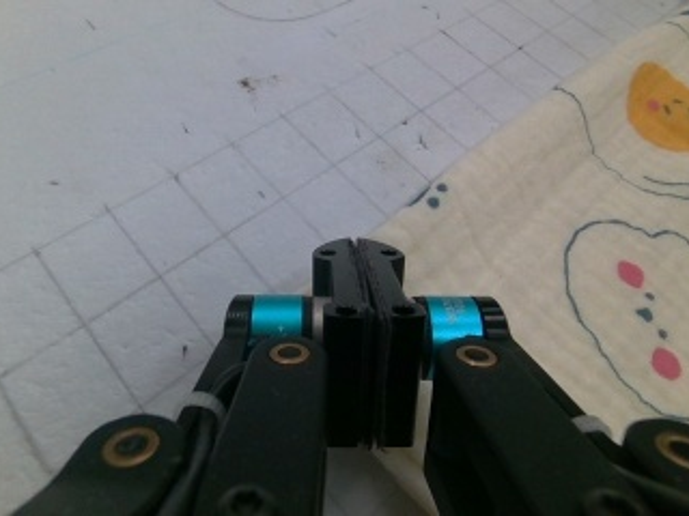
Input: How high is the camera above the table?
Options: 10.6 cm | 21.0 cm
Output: 10.6 cm
